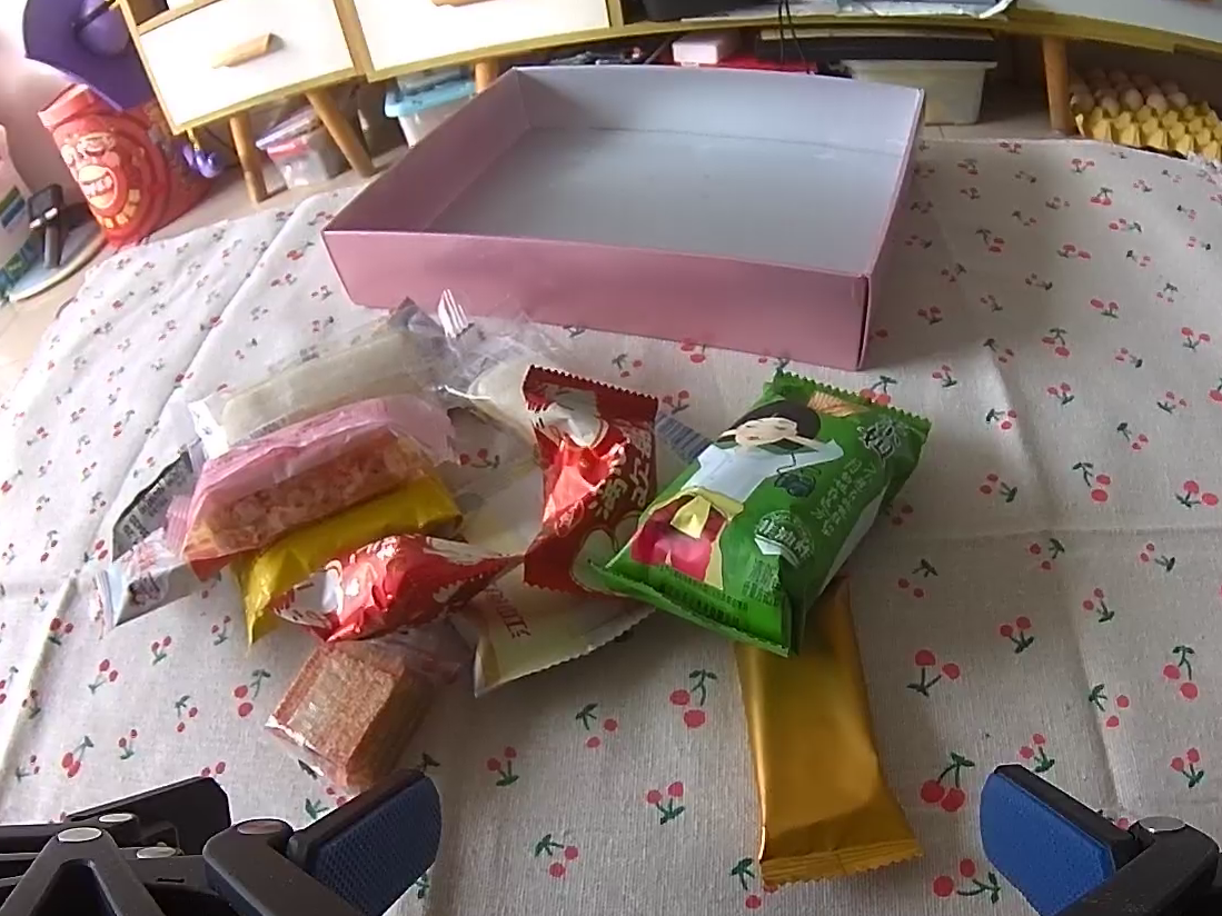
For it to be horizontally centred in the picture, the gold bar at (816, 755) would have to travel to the left.
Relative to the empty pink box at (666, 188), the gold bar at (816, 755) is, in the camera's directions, 0.052 meters to the right, 0.251 meters down and 0.193 meters back.
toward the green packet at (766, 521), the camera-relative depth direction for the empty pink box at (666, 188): closer
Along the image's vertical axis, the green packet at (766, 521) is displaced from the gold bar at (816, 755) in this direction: up.
